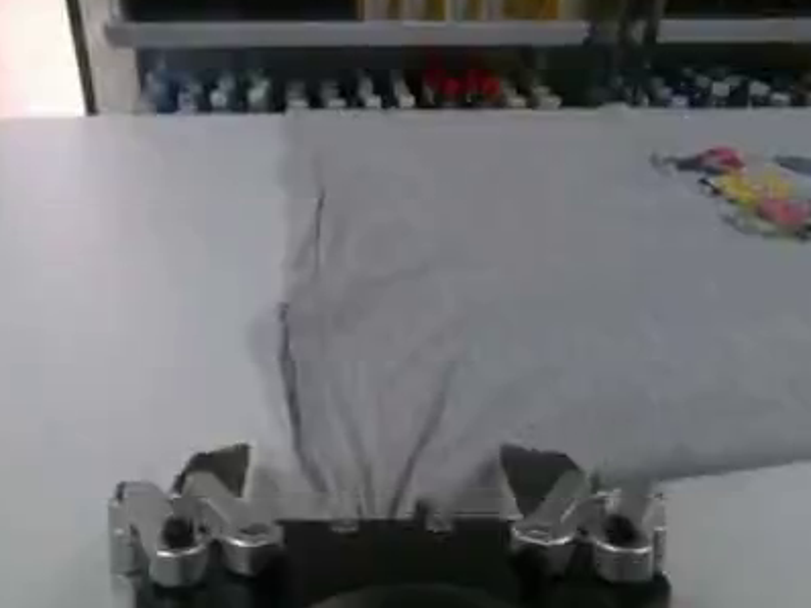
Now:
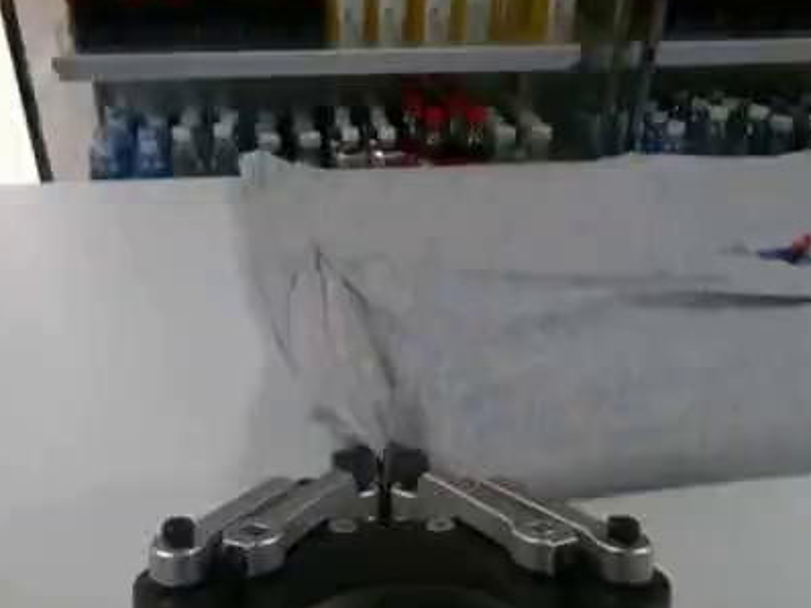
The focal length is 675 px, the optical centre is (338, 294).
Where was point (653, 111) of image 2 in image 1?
[658, 86]
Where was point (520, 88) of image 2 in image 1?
[534, 63]
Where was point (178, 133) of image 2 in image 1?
[215, 97]
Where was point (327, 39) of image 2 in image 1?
[355, 13]
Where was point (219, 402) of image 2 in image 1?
[275, 243]
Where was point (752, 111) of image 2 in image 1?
[753, 88]
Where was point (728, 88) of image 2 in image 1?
[730, 67]
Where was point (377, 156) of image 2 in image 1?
hidden
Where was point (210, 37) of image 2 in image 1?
[248, 9]
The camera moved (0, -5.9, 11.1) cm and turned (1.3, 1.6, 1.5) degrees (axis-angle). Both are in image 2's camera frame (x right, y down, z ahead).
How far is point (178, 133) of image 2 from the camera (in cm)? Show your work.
Match in image 1: (215, 97)
Lens distortion: small
Corrected for the turn = (215, 97) rotated by (-1.3, -1.6, -1.5) degrees = (191, 116)
Disparity in y = 116 - 133 = -17 px
Pixels from centre = 116 - 294 = -178 px
Depth = (focal length × move down - pixels from centre × move ahead) / disparity = (675 × (-5.9) - (-178) × 11.1) / (-17) = (-3982.5 - (-1975.8)) / (-17) = -2006.7 / (-17) = 118.0 cm
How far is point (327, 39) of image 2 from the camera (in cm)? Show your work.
Match in image 1: (355, 13)
Lens distortion: small
Corrected for the turn = (355, 13) rotated by (-1.3, -1.6, -1.5) degrees = (329, 31)
Disparity in y = 31 - 39 = -8 px, too small to triangulate
Estimated depth ≈ 113.6 cm
